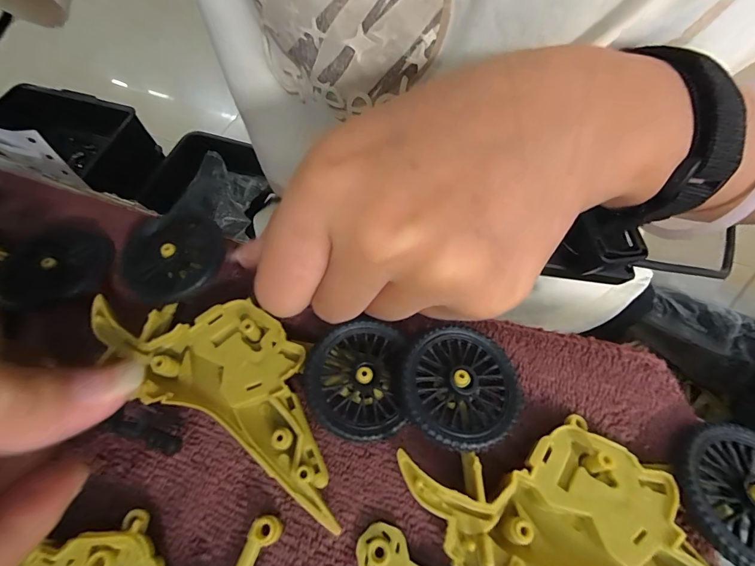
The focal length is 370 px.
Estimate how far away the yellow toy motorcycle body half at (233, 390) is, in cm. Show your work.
Edges: (90, 309), (328, 473)
Real size: about 9.6 cm
Size in the image = sqrt((328 - 90)^2 + (473 - 309)^2) = 289 px
Distance = focal length * real size / size in the image = 370 * 9.6 / 289 = 12.3 cm
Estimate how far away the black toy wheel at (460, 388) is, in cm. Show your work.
Edges: (460, 325), (460, 451)
Real size: about 3.9 cm
Size in the image = 451 - 325 = 126 px
Distance = focal length * real size / size in the image = 370 * 3.9 / 126 = 11.5 cm
